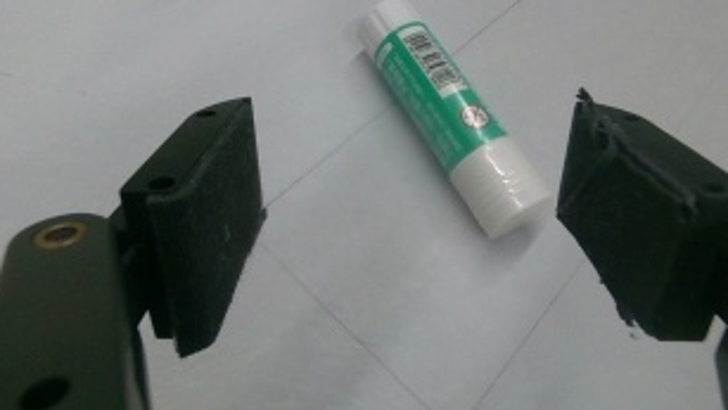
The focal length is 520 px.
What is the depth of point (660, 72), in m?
0.23
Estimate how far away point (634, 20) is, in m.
0.25
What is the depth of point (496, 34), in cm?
23.0
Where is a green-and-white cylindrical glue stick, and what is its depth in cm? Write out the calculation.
Position in the image: (496, 181)
Opposite edges: (422, 134), (477, 97)
Apparent size = sqrt((477 - 422)**2 + (134 - 97)**2) = 66 px
Real size ~ 2.3 cm
Depth = focal length * real size / apparent size = 520 * 2.3 / 66 = 18.1 cm
